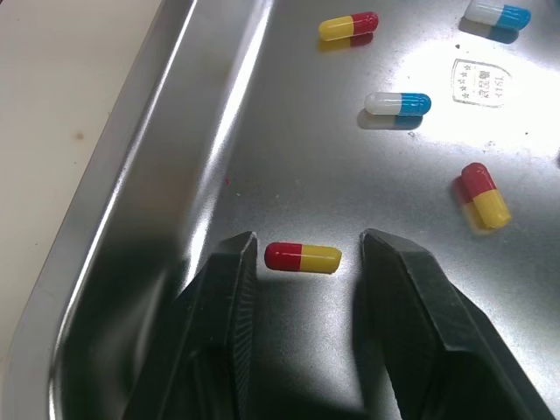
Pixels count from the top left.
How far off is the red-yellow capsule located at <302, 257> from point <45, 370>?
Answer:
I get 6.4cm.
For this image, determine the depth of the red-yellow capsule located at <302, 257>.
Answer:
It's about 9.8cm away.
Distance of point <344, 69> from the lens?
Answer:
I'd say 12.5cm.
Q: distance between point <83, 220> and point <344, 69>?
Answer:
Just about 9.9cm.
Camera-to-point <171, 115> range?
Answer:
Looks like 10.2cm.
